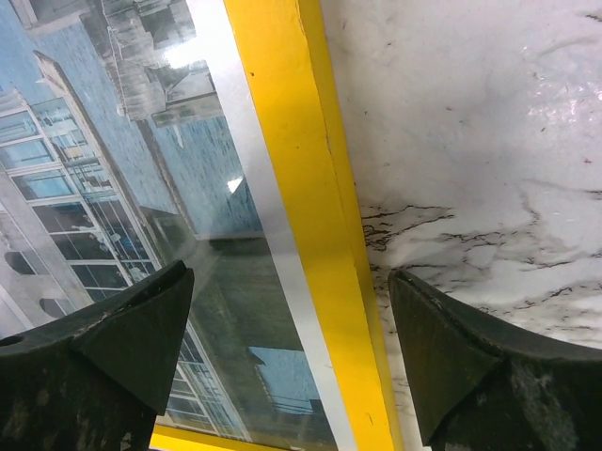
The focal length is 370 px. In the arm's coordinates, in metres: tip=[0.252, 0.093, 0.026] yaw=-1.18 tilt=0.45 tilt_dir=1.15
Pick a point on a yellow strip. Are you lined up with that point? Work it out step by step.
Yellow strip: at (278, 33)
Going straight down, the gripper lands at: (294, 267)
Error right in the image ≈ 0.002 m
Error up in the image ≈ 0.088 m
Image right, in the arm's axes = (cos(yaw), sin(yaw)) = (cos(-1.18), sin(-1.18)) = (0.381, -0.925)
Image up, in the arm's axes = (-sin(yaw), cos(yaw)) = (0.925, 0.381)
Move = error right × image right + error up × image up = 0.002 × (0.381, -0.925) + 0.088 × (0.925, 0.381) = (0.082, 0.032) m
Target = tip + move = (0.252, 0.093) + (0.082, 0.032) = (0.334, 0.125) m
Distance to move = √(0.082² + 0.032²) = 0.088 m
Lined up (within 0.02 m)? 0.088 ≥ 0.02, so no
